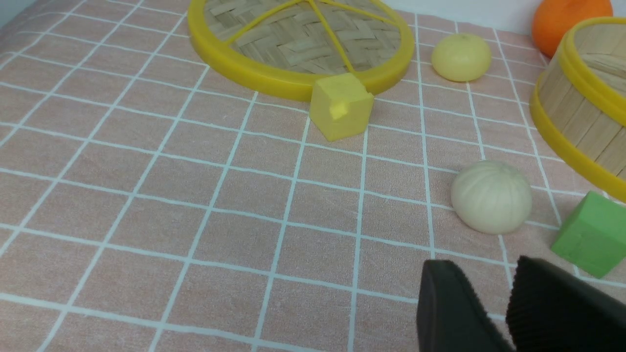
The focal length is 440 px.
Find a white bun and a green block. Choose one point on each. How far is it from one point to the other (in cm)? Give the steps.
White bun: at (491, 197), depth ≈ 30.4 cm
Green block: at (591, 235), depth ≈ 29.8 cm
Offset across the image ≈ 6.9 cm
Depth offset = 30.4 − 29.8 = 0.6 cm
Distance = √(offset across the image² + depth offset²) = √(6.9² + 0.6²) = 6.9 cm
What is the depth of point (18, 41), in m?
0.386
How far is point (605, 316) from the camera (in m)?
0.085
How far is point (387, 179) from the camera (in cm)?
35.4
